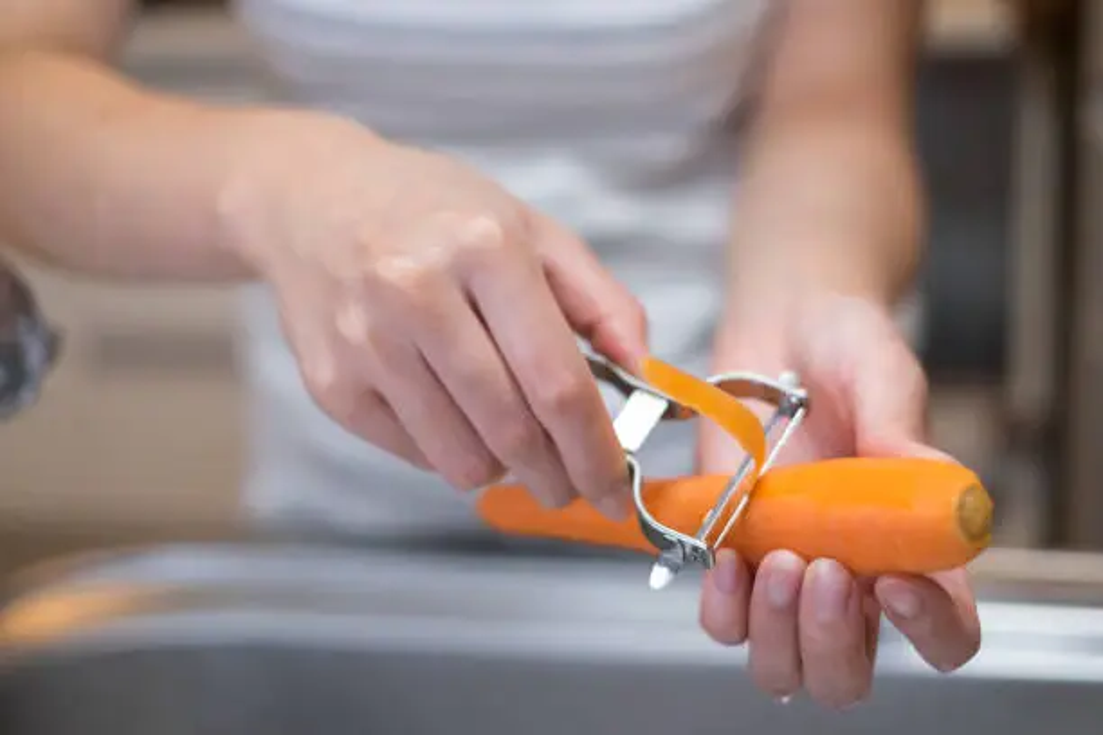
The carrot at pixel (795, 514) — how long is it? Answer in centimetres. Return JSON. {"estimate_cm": 17.0}
